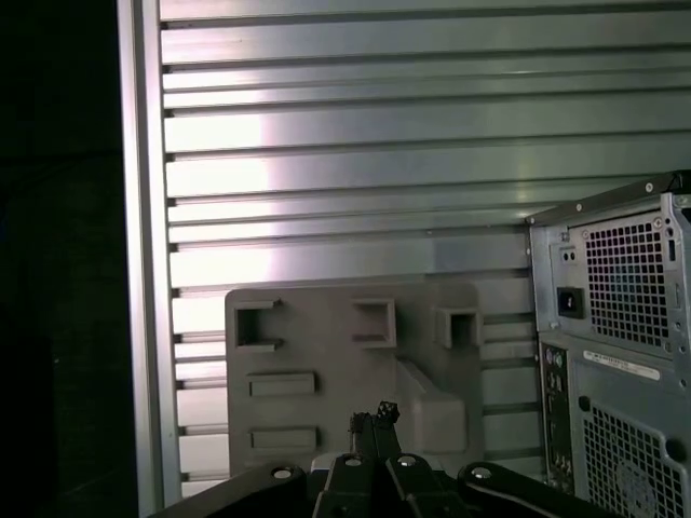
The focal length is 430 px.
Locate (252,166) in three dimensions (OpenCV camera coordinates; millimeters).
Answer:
(-82, -85, 375)

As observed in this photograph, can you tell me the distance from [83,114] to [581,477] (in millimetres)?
1349

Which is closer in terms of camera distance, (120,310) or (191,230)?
(191,230)

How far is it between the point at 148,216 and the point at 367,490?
34.0cm

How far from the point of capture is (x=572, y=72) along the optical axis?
386mm

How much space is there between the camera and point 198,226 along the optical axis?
14.67 inches

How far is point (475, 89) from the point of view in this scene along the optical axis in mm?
382

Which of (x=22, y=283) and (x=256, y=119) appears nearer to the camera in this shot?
(x=256, y=119)

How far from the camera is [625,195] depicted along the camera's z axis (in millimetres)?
247

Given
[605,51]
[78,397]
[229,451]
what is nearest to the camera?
[229,451]

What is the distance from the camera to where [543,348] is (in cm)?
36.0

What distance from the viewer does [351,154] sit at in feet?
1.24

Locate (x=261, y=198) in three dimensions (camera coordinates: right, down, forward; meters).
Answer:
(-0.073, -0.057, 0.374)

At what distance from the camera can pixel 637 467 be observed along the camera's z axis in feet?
0.83

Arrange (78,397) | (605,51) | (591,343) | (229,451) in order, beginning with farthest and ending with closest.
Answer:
(78,397) > (605,51) > (229,451) > (591,343)

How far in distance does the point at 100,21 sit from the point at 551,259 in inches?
52.70

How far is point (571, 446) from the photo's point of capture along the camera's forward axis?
0.32 meters

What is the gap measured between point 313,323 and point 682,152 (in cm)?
37.0

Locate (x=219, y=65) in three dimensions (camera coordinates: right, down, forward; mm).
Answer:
(-112, -176, 376)

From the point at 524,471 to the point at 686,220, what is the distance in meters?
0.26

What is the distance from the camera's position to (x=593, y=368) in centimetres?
29.1

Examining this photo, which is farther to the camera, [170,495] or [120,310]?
[120,310]

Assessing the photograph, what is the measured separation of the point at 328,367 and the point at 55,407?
1.15 metres
